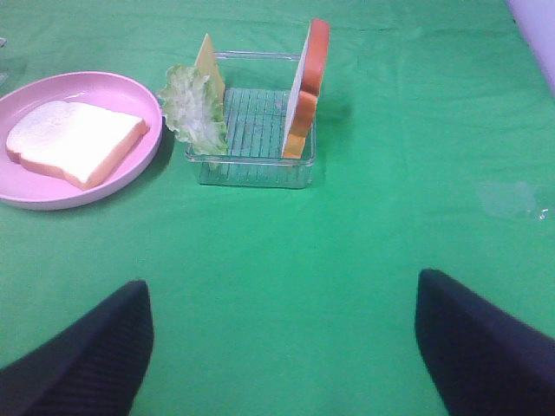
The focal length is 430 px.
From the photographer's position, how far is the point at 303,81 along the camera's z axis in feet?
1.330

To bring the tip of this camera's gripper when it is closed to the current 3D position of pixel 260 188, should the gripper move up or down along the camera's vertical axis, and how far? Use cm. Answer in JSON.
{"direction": "up", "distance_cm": 3.5}

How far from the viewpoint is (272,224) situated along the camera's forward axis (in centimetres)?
43.4

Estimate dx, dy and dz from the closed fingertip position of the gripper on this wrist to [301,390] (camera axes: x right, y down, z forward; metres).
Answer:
(0.018, 0.120, 0.213)

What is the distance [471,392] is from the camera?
9.3 cm

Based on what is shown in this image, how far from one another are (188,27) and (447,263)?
0.511 meters

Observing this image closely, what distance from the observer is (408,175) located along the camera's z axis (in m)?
0.477

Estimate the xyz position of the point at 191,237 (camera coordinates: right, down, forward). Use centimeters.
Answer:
(-8.5, 4.4, 42.4)

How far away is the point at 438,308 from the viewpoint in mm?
106

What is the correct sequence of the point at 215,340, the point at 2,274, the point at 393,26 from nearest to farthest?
1. the point at 215,340
2. the point at 2,274
3. the point at 393,26

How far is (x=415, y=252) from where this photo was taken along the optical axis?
413 mm

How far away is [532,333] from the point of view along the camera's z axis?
85mm

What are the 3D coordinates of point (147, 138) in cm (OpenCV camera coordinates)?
(-15.1, -6.3, 50.3)

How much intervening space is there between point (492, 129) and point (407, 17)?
0.878 ft

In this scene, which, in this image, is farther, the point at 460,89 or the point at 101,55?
the point at 101,55

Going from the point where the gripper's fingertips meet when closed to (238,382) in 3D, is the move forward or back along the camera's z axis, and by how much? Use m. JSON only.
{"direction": "forward", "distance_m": 0.216}

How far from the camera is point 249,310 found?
375 mm

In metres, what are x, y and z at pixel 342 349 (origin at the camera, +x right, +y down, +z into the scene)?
(0.053, 0.128, 0.353)

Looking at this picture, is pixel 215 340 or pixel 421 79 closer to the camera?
pixel 215 340

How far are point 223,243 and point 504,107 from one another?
0.396 metres

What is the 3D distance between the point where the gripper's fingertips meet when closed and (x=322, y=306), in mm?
268

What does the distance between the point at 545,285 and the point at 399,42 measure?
402 millimetres

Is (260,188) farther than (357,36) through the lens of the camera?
No

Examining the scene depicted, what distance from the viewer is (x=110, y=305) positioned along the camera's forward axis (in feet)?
0.327

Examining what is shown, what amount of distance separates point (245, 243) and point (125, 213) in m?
0.129

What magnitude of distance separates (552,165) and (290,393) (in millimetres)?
380

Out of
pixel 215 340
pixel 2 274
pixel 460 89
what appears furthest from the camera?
pixel 460 89
